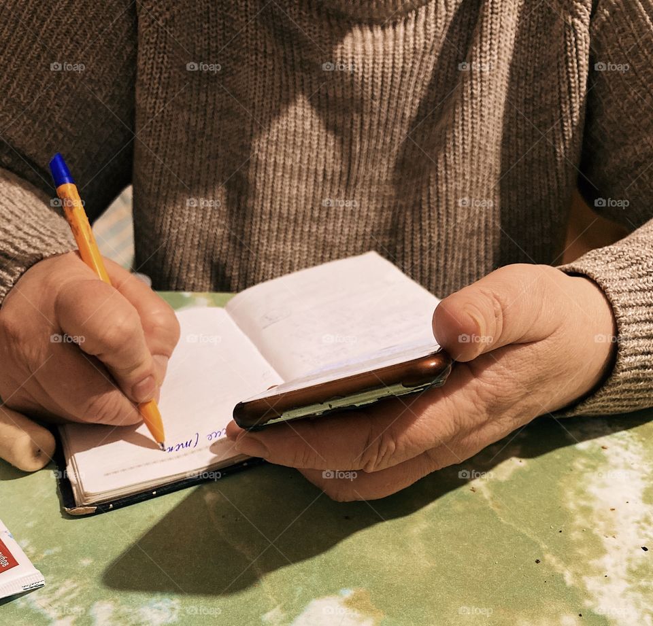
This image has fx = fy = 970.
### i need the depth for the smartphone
about 40.1 cm

